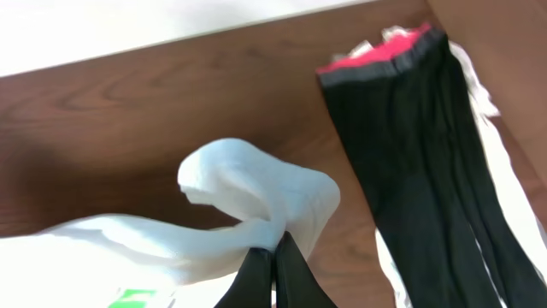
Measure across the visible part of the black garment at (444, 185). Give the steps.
Actual span ≈ 23.1 cm
Endpoints: (373, 214), (487, 168)
Span in the image = √((487 − 373)² + (214 − 168)²) = 123 px
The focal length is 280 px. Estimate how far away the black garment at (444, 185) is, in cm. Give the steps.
Depth = focal length × actual span ÷ span in the image = 280 × 23.1 ÷ 123 = 52.6 cm
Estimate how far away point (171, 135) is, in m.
0.560
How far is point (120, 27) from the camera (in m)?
0.576
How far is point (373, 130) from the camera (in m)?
0.543
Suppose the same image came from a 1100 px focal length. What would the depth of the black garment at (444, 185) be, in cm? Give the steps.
Depth = focal length × actual span ÷ span in the image = 1100 × 23.1 ÷ 123 = 206.6 cm
